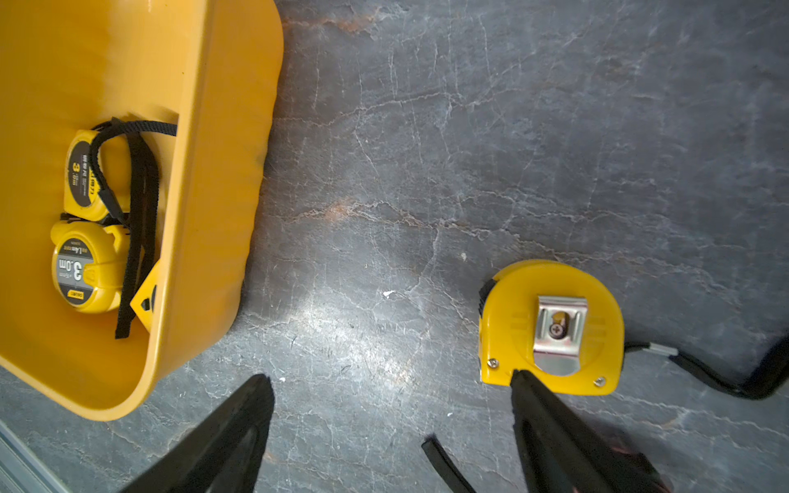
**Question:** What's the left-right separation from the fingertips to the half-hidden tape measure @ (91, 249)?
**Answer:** 19.2 cm to the left

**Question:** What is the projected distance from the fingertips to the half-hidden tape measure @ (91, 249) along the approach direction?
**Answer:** ~9.2 cm

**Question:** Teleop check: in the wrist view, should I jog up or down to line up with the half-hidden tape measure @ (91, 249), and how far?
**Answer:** 0.3 cm up

